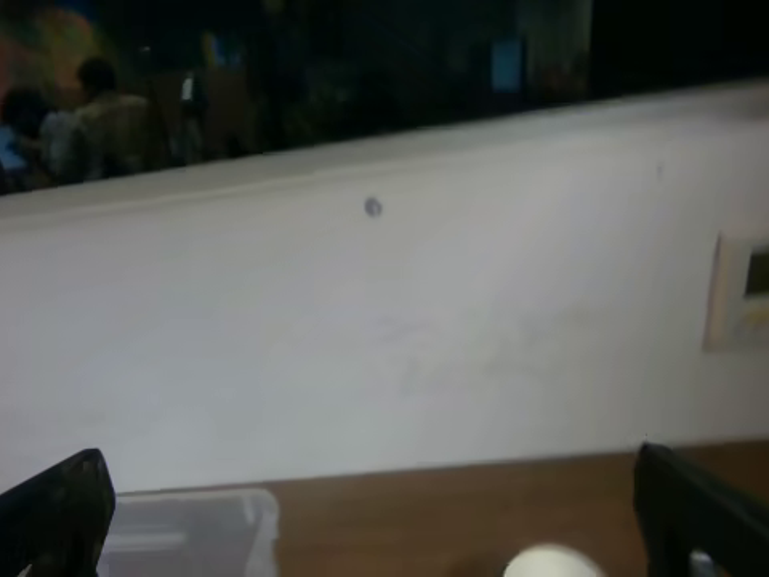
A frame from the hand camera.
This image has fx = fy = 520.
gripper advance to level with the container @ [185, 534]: 10 inches
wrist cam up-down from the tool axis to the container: down by 13 inches
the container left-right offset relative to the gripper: left by 6 inches
